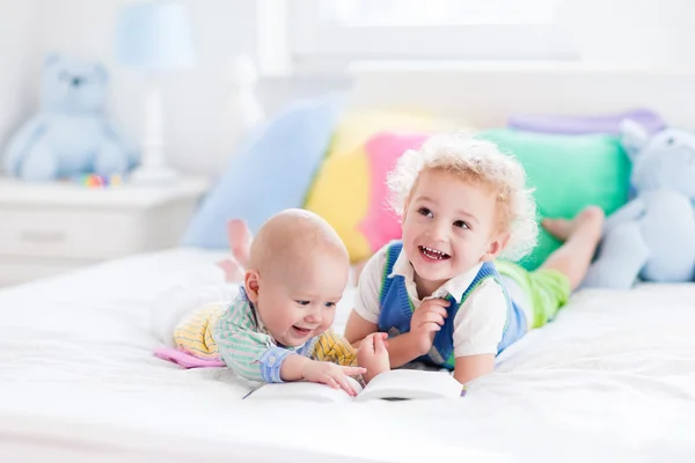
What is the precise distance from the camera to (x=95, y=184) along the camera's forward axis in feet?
9.97

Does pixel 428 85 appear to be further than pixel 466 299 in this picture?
Yes

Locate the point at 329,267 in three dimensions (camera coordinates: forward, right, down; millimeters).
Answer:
(1263, -24, 48)

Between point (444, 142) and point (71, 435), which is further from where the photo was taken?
point (444, 142)

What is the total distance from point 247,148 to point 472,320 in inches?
53.2

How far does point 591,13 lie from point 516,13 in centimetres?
26

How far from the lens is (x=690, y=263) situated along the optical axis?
2107 mm

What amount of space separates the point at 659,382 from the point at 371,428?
43 cm

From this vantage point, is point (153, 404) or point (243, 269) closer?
point (153, 404)

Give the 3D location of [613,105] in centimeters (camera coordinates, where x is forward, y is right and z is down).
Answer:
(254, 71, -33)

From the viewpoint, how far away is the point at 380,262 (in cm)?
153

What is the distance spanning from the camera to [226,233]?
8.06ft

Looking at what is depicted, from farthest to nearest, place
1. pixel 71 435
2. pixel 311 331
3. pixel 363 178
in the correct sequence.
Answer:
pixel 363 178, pixel 311 331, pixel 71 435

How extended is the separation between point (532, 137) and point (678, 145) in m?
0.34

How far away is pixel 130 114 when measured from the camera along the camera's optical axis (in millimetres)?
3373

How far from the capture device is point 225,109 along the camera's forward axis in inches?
121

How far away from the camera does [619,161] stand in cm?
226

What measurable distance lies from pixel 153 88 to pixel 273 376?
2056 millimetres

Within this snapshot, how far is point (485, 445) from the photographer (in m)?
1.03

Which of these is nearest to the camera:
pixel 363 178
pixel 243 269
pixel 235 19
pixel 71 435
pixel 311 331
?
pixel 71 435

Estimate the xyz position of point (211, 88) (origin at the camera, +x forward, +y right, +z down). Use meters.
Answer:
(3.28, -0.47, -0.49)

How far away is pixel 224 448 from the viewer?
1.02 metres

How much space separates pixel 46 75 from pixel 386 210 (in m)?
1.63
